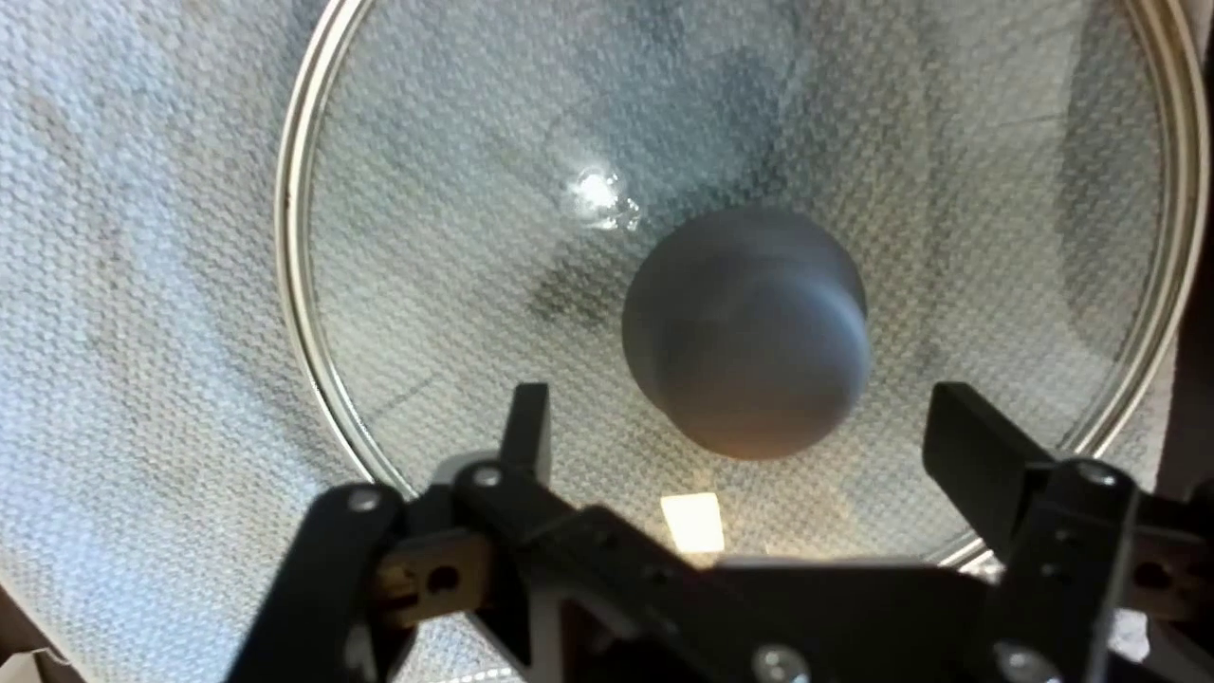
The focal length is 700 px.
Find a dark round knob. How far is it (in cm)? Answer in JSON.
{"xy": [744, 304], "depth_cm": 14.7}
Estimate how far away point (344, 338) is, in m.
0.218
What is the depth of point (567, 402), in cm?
22.6
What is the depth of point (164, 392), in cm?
22.5
